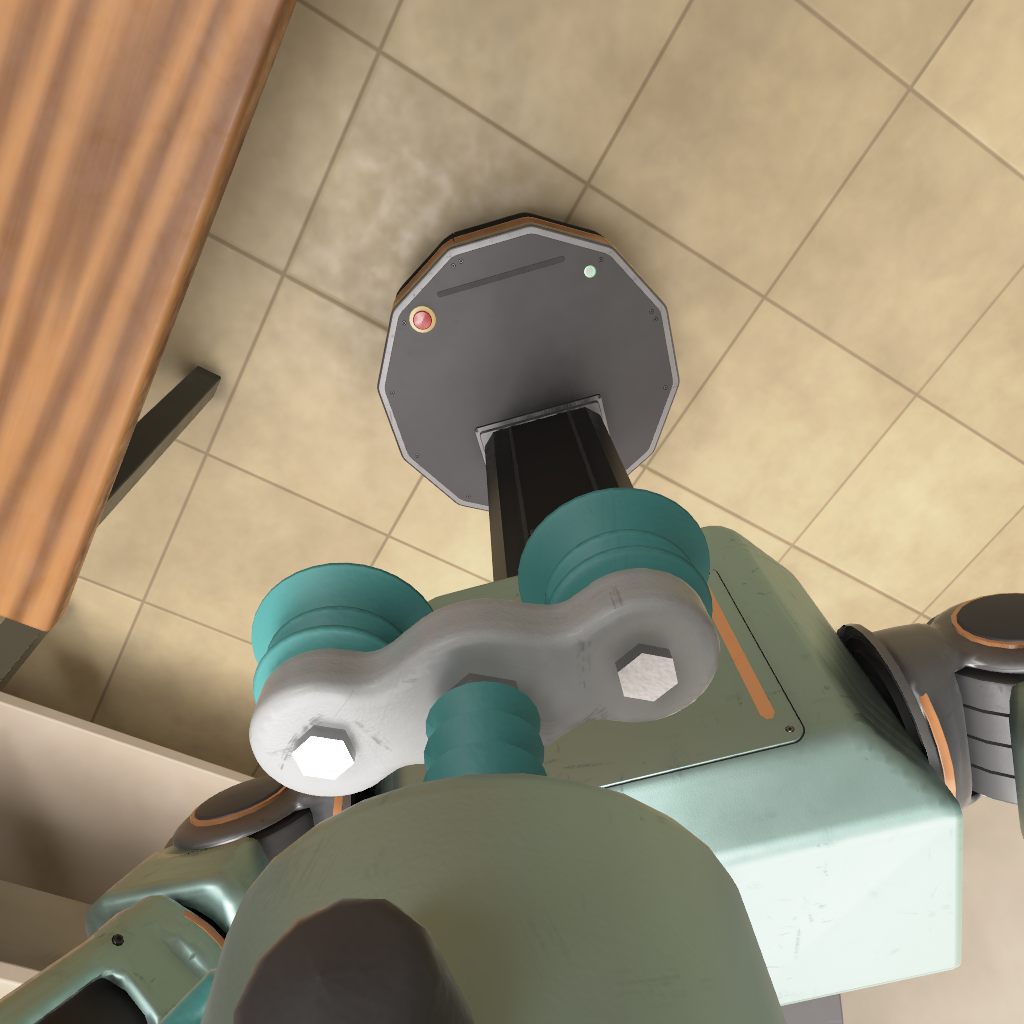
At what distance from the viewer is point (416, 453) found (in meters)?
1.48

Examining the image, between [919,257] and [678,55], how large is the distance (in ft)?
2.17

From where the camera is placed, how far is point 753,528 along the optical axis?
1893 millimetres

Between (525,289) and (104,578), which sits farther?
(104,578)

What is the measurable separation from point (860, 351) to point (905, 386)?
0.487ft

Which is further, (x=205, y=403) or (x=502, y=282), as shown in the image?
(x=205, y=403)

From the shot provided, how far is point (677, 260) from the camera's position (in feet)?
5.20

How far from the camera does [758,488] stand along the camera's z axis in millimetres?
1842

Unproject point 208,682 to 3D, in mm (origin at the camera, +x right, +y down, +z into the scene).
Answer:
(-800, 449, 2014)

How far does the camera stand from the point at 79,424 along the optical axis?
0.85 m

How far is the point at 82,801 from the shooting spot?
1.69 meters

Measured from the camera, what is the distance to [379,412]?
1700mm

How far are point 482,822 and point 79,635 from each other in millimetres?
2175

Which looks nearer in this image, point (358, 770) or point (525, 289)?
point (358, 770)

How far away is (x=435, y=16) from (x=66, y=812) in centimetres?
180.7

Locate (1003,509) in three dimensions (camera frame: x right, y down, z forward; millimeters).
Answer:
(1227, -6, 1909)

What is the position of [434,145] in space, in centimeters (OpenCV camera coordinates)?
(-14.8, -70.0, 146.1)

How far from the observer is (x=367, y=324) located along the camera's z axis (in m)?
1.61

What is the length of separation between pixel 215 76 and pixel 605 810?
2.690 ft

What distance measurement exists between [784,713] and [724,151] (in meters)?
1.37

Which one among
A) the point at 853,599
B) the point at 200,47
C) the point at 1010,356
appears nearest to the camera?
the point at 200,47

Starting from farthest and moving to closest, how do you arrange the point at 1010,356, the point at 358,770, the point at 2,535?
the point at 1010,356 > the point at 2,535 > the point at 358,770

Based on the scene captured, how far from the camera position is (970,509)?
6.244 feet
